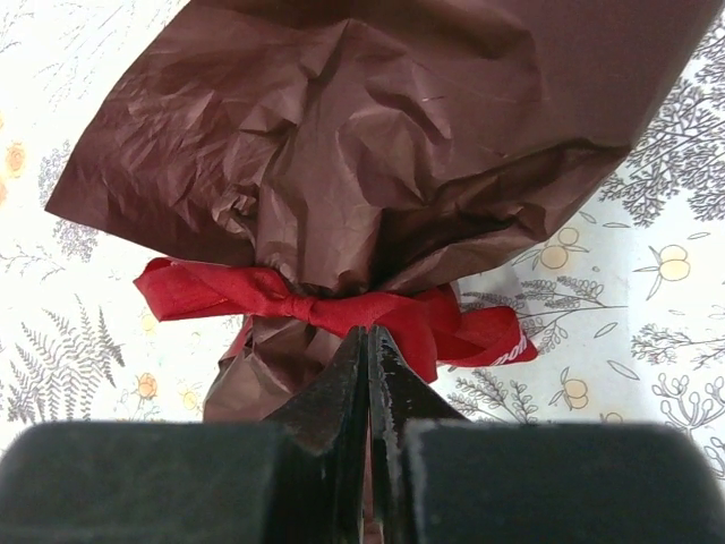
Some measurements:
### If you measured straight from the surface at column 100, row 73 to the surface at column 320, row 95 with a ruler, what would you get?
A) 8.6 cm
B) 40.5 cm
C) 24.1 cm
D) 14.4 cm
C)

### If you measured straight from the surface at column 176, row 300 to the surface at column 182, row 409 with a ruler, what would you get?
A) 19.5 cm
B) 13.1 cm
B)

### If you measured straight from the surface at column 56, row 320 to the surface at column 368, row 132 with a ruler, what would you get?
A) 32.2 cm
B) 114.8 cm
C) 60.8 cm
A)

